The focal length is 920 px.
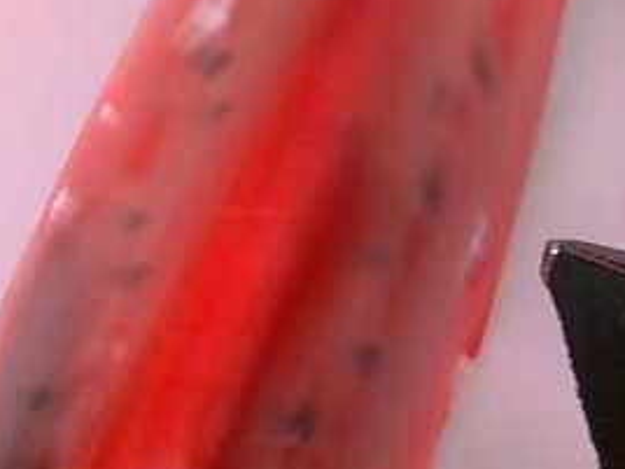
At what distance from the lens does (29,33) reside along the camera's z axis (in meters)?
0.16

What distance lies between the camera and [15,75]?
0.530 feet

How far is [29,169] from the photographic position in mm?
159

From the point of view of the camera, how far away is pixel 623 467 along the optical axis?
0.10 meters

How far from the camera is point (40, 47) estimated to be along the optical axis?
0.16m

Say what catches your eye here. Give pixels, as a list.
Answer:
- watermelon wedge [285,248]

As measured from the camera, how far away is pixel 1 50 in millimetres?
162

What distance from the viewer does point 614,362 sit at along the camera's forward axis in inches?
3.83

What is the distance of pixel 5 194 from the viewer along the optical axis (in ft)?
0.52
